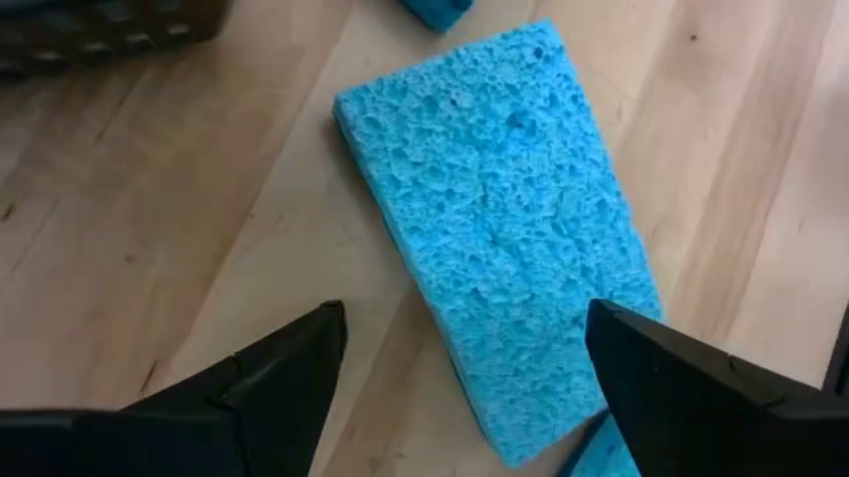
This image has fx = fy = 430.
1. How big is the gap between the gripper tips and the blue sponge at pixel column 504, row 239, in cm?
roughly 2.3 cm
